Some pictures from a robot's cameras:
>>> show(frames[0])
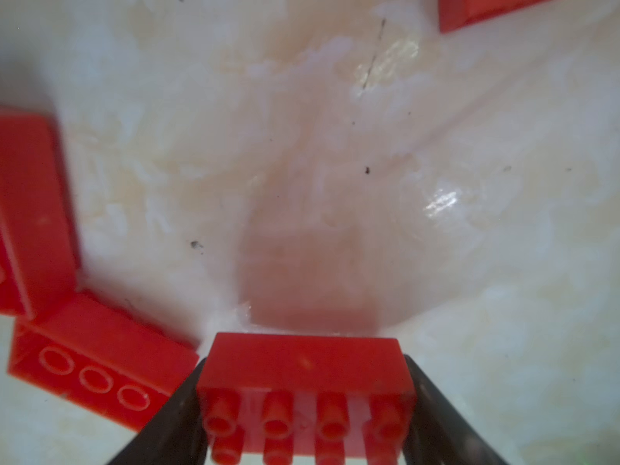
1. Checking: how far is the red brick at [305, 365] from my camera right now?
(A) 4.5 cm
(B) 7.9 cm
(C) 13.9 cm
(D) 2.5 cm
B
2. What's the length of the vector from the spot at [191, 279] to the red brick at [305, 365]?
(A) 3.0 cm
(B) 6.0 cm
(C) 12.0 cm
B
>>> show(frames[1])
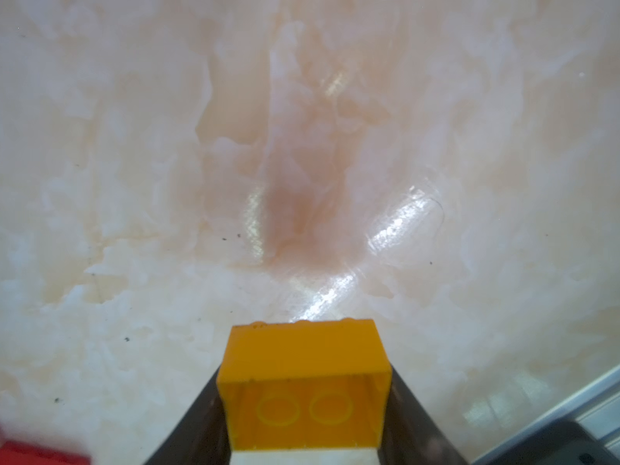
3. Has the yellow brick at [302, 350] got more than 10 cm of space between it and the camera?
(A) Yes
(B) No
B
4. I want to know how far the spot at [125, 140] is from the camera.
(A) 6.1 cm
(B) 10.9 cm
B
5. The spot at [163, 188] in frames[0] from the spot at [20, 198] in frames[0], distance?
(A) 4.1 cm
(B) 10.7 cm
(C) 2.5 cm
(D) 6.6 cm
A
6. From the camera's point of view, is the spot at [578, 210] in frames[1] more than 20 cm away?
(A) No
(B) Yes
A
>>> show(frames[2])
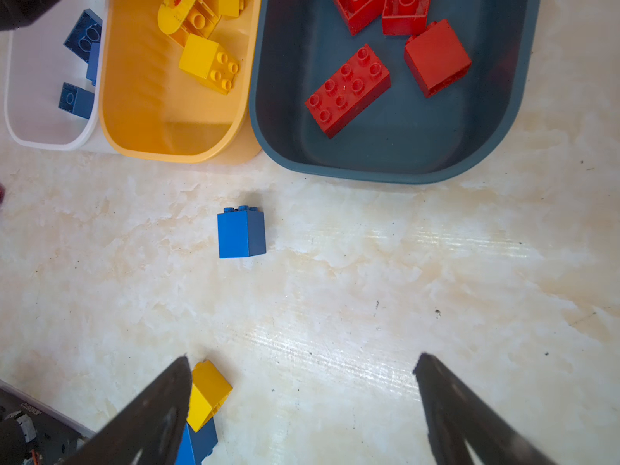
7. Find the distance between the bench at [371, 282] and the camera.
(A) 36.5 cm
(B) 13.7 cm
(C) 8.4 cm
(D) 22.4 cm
D
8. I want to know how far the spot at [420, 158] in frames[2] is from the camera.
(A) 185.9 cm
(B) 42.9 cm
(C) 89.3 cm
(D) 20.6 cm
D
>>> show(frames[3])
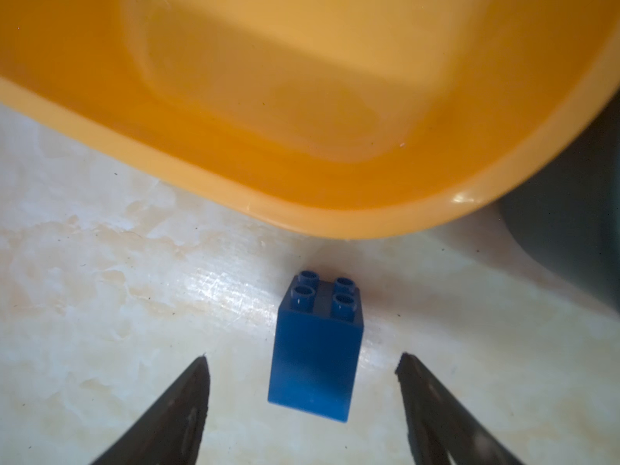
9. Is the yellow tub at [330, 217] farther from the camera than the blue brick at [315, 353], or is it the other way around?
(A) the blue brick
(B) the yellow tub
A
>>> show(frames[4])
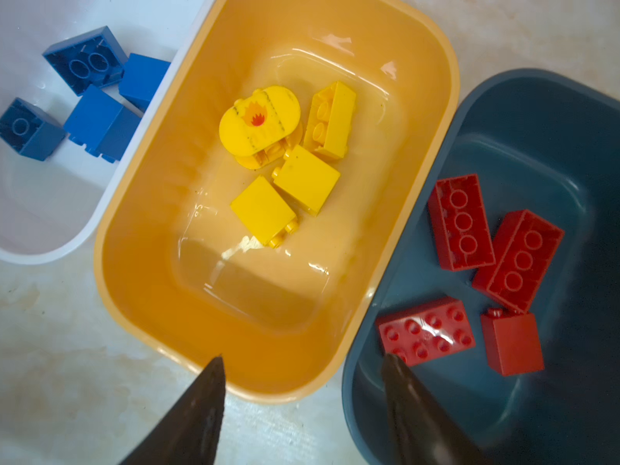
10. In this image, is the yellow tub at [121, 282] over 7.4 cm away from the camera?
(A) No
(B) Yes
B
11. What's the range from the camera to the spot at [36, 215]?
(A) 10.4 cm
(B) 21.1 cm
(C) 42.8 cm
B
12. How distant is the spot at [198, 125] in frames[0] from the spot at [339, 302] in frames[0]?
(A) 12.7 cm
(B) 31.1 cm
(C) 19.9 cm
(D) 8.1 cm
D
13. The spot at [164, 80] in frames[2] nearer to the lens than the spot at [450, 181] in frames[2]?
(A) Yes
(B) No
B
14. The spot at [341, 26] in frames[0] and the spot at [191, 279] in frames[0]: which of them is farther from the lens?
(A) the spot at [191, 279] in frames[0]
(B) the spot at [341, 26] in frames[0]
A
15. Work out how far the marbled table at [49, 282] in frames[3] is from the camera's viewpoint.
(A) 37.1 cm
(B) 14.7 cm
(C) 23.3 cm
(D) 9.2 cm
B
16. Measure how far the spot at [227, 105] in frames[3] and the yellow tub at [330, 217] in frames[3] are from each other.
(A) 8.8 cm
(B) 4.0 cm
A
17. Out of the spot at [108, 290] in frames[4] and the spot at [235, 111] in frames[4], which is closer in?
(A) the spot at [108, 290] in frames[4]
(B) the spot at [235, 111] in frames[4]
A
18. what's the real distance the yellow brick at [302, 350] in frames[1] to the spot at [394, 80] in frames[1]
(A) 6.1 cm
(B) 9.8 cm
B
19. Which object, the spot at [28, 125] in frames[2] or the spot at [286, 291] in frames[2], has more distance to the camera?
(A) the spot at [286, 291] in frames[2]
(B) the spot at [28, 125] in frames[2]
B
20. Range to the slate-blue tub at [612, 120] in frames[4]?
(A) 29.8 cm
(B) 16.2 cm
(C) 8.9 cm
B
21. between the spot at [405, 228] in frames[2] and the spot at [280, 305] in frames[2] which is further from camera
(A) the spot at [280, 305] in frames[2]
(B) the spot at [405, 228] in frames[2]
A
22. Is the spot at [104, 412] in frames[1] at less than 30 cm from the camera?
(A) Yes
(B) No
A
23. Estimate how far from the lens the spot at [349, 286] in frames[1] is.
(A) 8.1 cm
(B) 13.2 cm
B
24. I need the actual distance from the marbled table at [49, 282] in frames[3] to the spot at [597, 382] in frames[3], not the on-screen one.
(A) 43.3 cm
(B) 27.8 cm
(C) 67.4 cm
B
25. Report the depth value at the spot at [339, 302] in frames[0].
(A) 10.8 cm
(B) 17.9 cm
A
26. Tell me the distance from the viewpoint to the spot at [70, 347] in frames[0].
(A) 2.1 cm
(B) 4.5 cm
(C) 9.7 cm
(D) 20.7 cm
C
